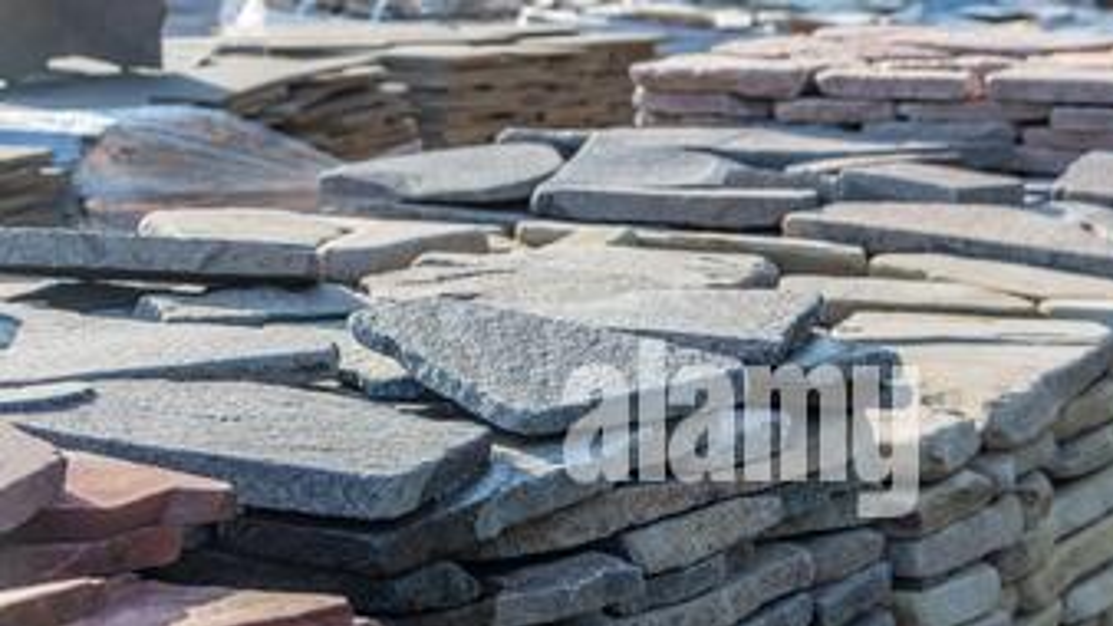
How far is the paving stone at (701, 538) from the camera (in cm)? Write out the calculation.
Edges: (628, 557), (782, 506)
Physical size ~ 25.8 cm
Size in the image = sqrt((782 - 628)**2 + (557 - 506)**2) = 162 px
Focal length ~ 2420 px
Depth = focal length * physical size / size in the image = 2420 * 25.8 / 162 = 385.4 cm
